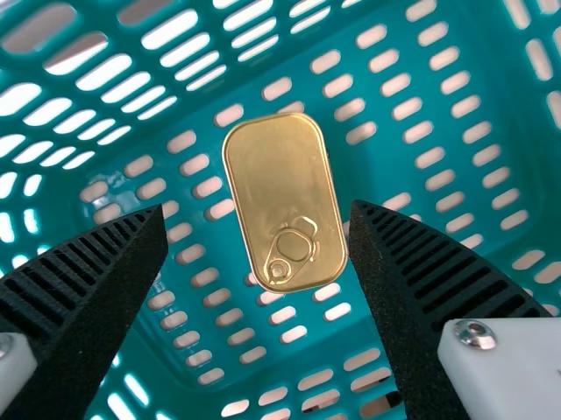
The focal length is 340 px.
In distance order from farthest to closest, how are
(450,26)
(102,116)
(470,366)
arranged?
(450,26) → (102,116) → (470,366)

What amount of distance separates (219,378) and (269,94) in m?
0.215

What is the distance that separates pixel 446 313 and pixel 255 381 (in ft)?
0.708

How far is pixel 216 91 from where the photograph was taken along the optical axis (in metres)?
0.219

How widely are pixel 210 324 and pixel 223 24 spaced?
20.1cm

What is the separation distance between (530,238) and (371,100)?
148 mm

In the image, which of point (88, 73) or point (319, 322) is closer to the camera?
point (88, 73)

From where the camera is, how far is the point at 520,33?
7.92 inches

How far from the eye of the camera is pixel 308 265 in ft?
0.657

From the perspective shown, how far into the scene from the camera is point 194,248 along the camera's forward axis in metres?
0.245

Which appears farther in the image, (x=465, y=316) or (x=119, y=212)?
(x=119, y=212)

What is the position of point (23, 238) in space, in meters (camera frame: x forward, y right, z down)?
(0.207, -0.158, 0.021)

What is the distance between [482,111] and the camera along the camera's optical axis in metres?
0.231

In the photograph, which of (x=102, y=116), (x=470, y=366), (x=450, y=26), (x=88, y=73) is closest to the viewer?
(x=470, y=366)

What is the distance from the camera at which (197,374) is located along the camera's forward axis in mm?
262

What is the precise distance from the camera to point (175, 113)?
0.220 meters

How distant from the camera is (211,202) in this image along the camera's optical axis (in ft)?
0.786

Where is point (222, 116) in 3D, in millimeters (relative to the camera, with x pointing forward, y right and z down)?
(230, -39, -59)

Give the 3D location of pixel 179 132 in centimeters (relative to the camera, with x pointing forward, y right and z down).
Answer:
(23.2, -6.9, -4.9)

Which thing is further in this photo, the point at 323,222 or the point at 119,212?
the point at 119,212

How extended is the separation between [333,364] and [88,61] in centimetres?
22.6

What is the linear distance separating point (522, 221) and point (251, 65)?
0.714 feet

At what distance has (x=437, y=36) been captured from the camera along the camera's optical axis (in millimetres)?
224
